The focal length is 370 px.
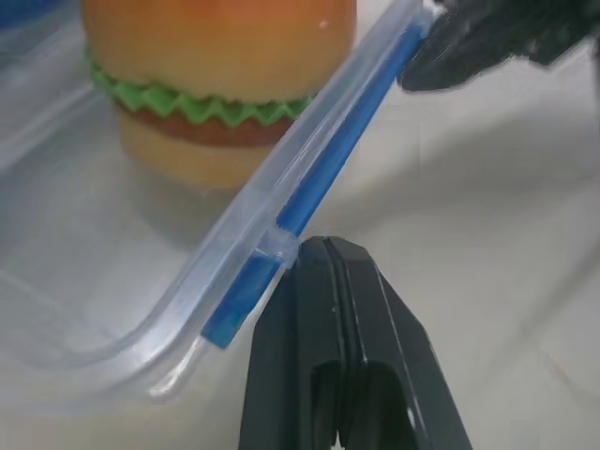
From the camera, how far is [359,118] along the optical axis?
4.62 inches

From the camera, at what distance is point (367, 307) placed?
6.5cm

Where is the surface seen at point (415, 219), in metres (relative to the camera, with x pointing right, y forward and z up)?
(0.058, 0.185, 0.003)

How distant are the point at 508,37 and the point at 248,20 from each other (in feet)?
0.38

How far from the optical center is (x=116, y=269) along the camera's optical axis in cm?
14.6

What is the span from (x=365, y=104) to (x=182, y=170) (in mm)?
71

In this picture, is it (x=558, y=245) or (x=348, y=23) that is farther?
(x=558, y=245)

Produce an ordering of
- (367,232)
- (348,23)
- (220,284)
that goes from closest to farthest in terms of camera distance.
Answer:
(220,284), (348,23), (367,232)

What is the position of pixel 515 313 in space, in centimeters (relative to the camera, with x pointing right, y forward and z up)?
(9.5, 16.2, -3.9)

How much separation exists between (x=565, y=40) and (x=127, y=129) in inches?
7.49

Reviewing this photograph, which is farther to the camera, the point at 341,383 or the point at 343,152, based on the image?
the point at 343,152

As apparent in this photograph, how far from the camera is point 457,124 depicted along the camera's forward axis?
0.746 feet

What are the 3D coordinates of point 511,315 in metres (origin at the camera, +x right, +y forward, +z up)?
(0.093, 0.161, -0.039)

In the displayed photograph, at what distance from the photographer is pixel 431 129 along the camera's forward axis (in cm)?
22.2

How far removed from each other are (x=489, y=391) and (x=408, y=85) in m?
0.14

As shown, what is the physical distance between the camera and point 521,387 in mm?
145

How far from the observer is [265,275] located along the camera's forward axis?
0.08 m

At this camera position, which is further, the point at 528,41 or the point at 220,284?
the point at 528,41

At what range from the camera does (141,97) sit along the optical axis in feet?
0.40

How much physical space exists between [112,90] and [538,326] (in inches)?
7.61

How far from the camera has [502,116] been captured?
9.24 inches

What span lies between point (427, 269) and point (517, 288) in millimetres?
43

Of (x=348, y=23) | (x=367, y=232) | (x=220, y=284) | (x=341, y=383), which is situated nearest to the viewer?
(x=341, y=383)
